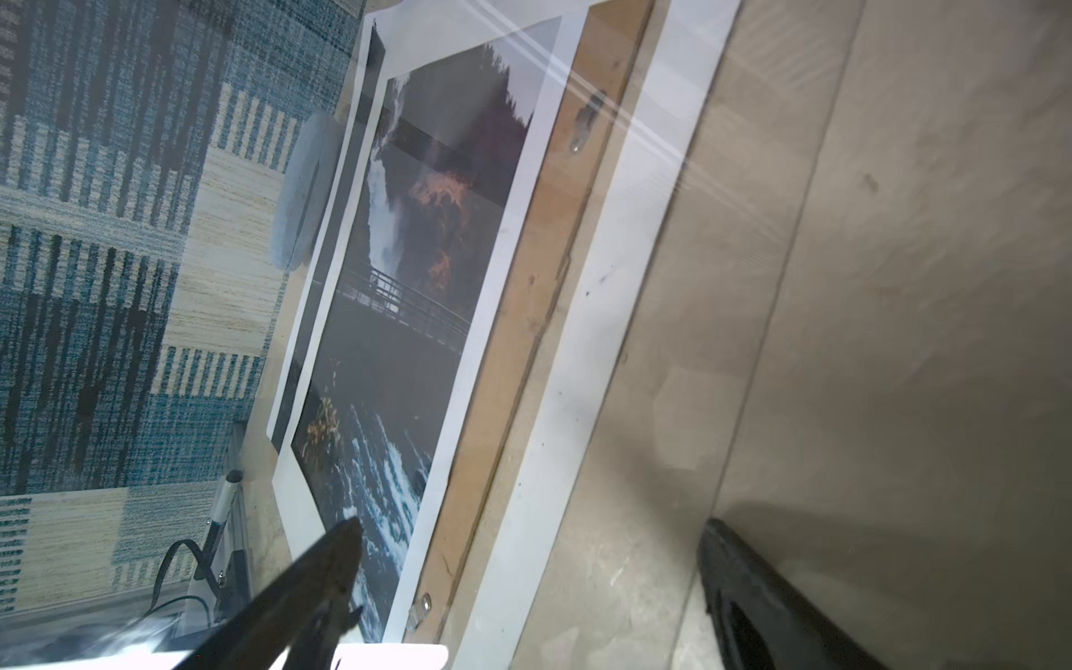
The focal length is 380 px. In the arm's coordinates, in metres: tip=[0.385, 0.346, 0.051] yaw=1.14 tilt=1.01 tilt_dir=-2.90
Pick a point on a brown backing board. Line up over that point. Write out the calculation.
Brown backing board: at (463, 501)
Where the gripper would land: (602, 523)
Gap right in the image ≈ -0.071 m
Gap up in the image ≈ -0.001 m
Image right, in the arm's axes = (cos(yaw), sin(yaw)) = (cos(1.14), sin(1.14)) = (0.418, 0.909)
Image up, in the arm's axes = (-sin(yaw), cos(yaw)) = (-0.909, 0.418)
Move = gap right * image right + gap up * image up = -0.071 * (0.418, 0.909) + (-0.001) * (-0.909, 0.418) = (-0.029, -0.065) m
Goal = tip + move = (0.385, 0.346) + (-0.029, -0.065) = (0.356, 0.281) m
Distance to move = sqrt((-0.029)^2 + (-0.065)^2) = 0.071 m
Lined up before moving (within 0.02 m)? 0.071 >= 0.02, so no
